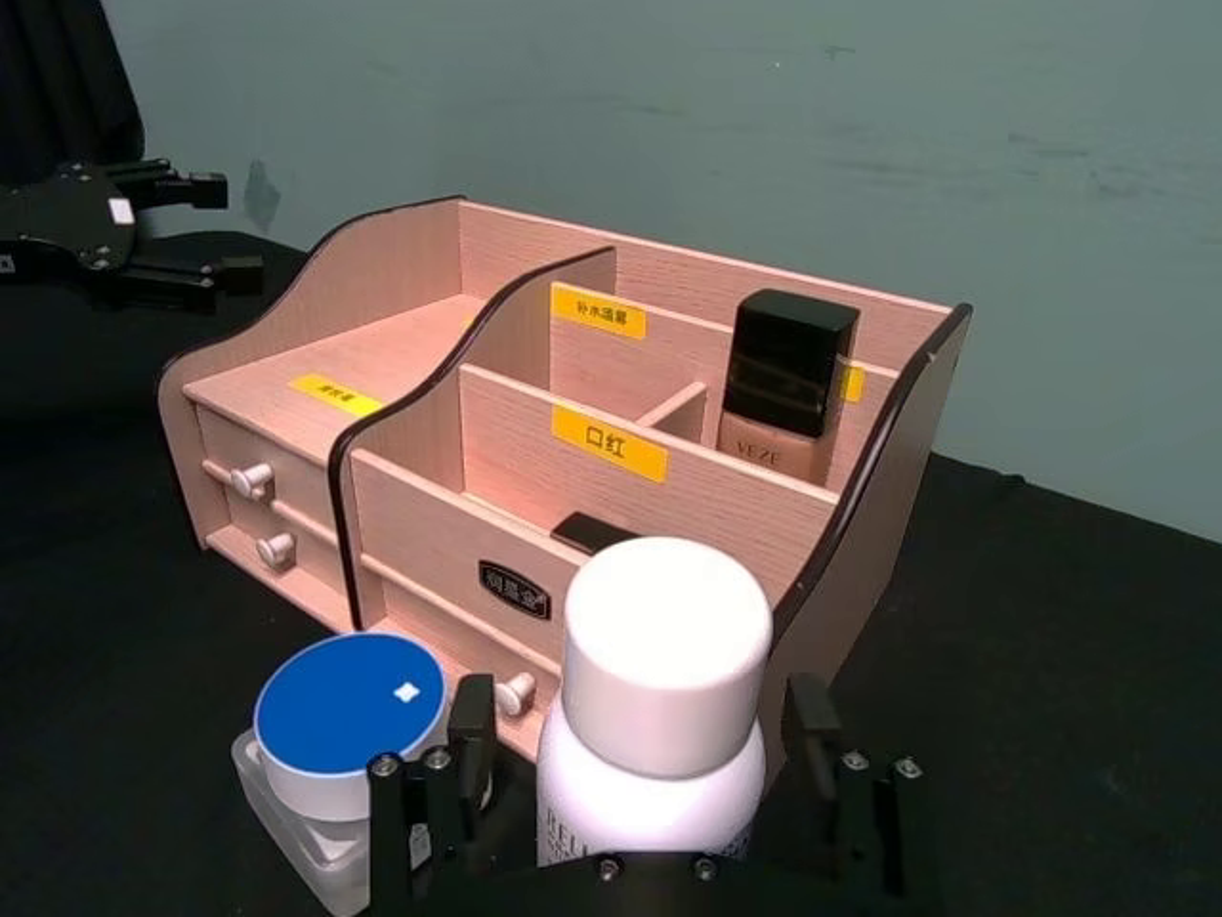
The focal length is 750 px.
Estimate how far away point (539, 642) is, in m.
0.248
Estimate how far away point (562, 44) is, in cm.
53.0
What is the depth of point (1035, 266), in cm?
41.6
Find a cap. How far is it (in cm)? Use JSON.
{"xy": [669, 619], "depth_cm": 12.1}
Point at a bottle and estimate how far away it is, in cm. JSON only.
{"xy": [652, 740], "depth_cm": 11.6}
